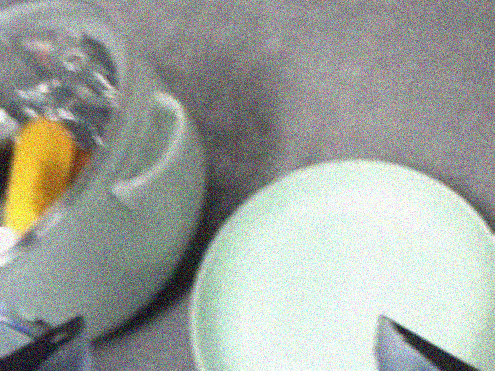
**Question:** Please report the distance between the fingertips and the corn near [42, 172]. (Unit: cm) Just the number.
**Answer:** 30.4

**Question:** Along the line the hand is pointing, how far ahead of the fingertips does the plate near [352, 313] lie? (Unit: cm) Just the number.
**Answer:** 18.9

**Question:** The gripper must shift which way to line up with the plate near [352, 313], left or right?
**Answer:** right

